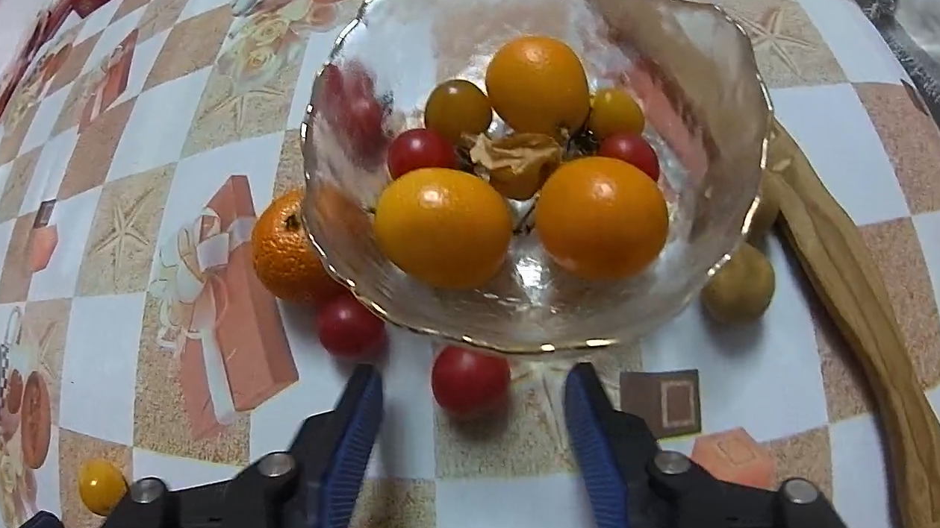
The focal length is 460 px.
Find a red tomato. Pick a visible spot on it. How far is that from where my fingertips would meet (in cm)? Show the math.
Where the fingertips would meet: pixel (475, 386), depth ~ 12.9 cm
Red tomato: pixel (468, 379), depth ~ 11.4 cm
Ahead = object depth - fingertip depth = 11.4 - 12.9 = -1.5 cm
Right of the fingertips ~ -0.2 cm
Down from the fingertips ~ -0.6 cm
Distance = sqrt(ahead**2 + right**2 + down**2) = sqrt((-1.5)**2 + (-0.2)**2 + (-0.6)**2) = 1.6 cm
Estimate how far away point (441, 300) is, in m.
0.119
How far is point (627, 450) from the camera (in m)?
0.082
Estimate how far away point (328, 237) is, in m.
0.104
